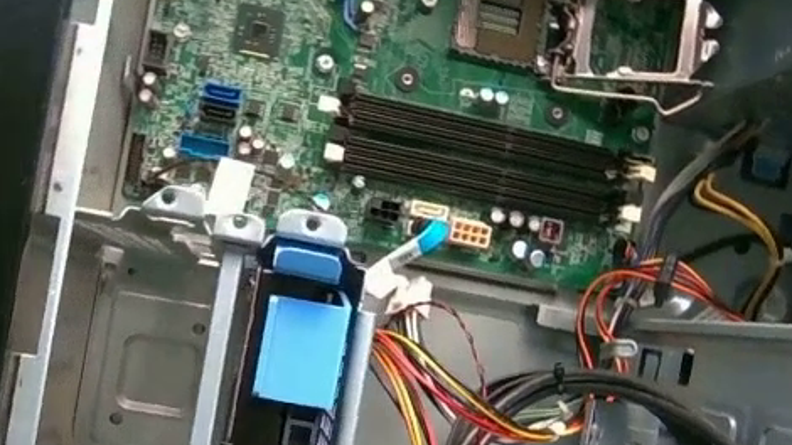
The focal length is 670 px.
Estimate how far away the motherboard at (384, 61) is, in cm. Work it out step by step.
Real size: about 22.8 cm
Edge pixels: (154, 26), (644, 101)
Size in the image = sqrt((644 - 154)^2 + (101 - 26)^2) = 496 px
Distance = focal length * real size / size in the image = 670 * 22.8 / 496 = 30.8 cm
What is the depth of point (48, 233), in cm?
15.2
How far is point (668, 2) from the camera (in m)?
0.313
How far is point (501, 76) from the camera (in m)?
0.315
